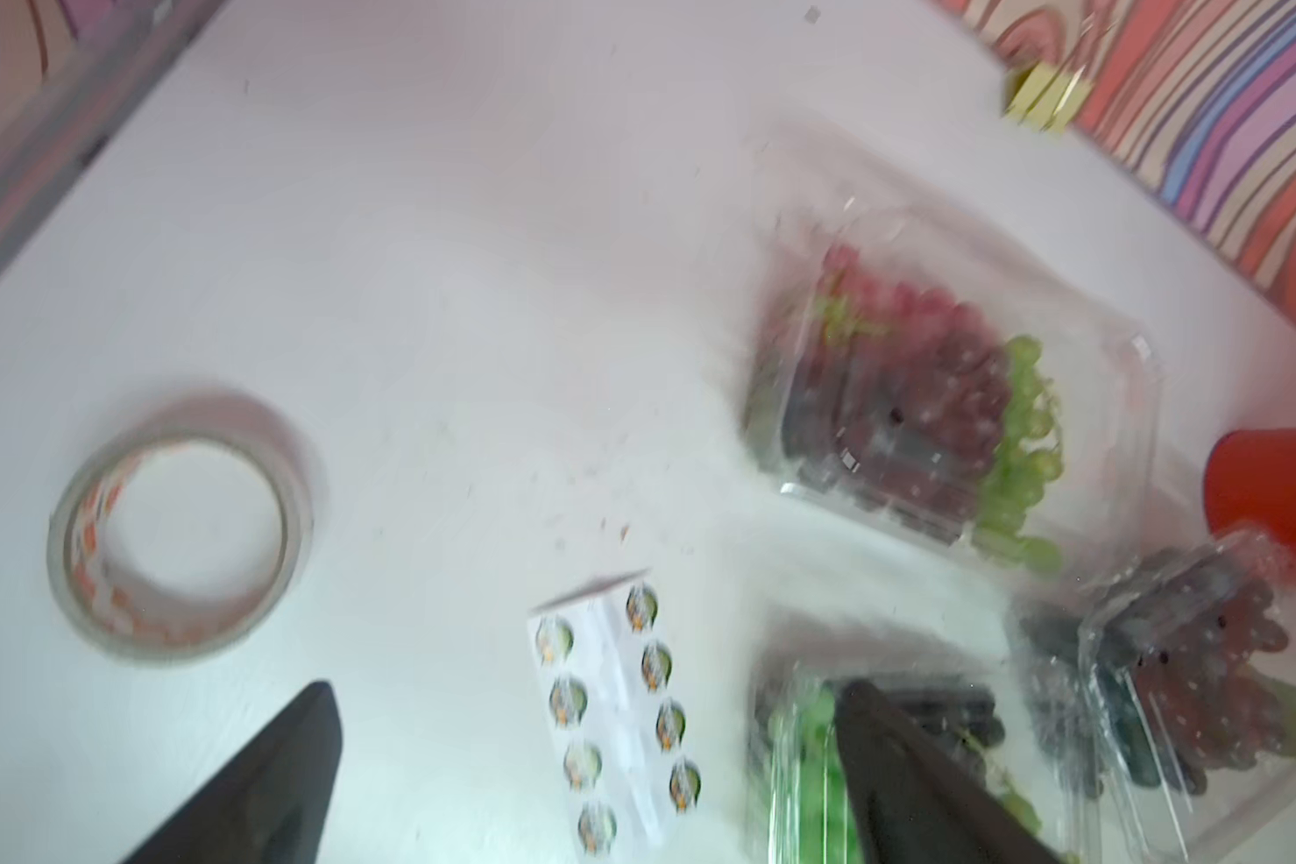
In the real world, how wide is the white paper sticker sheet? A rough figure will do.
3 inches
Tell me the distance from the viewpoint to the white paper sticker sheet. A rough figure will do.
12 inches
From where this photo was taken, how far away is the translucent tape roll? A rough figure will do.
10 inches
